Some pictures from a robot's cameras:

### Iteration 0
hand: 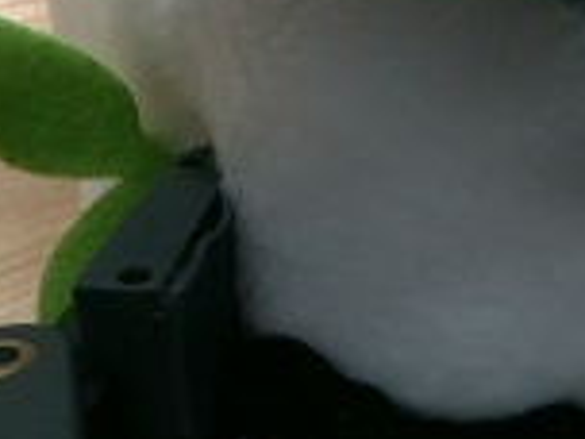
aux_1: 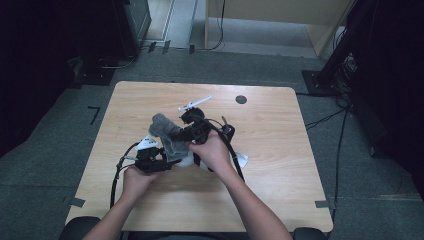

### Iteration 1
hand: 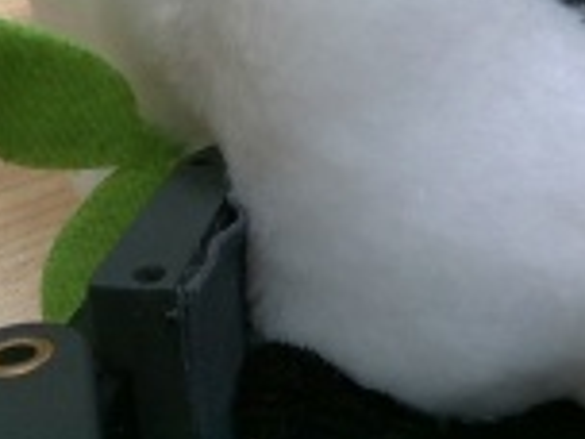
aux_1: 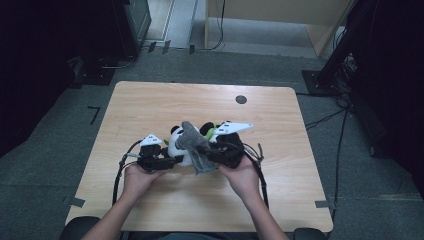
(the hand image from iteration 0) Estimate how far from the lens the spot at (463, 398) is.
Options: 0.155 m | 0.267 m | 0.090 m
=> 0.090 m
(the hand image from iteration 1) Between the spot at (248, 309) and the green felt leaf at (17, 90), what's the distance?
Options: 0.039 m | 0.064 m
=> 0.039 m
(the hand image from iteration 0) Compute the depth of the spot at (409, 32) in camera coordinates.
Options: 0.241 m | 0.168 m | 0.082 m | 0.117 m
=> 0.082 m
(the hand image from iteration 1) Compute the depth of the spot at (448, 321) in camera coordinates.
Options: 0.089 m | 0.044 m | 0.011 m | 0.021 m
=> 0.089 m
